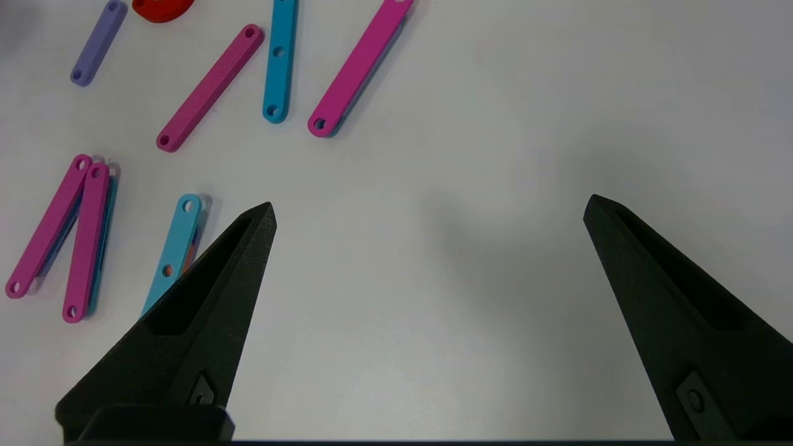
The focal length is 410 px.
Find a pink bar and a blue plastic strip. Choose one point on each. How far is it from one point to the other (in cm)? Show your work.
Pink bar: at (249, 39), depth ≈ 32.7 cm
Blue plastic strip: at (276, 75), depth ≈ 31.4 cm
Offset across the image ≈ 4.3 cm
Depth offset = 32.7 − 31.4 = 1.3 cm
Total distance = √(offset across the image² + depth offset²) = √(4.3² + 1.3²) = 4.5 cm
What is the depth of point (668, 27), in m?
0.265
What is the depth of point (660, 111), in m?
0.256
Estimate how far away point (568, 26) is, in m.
0.280
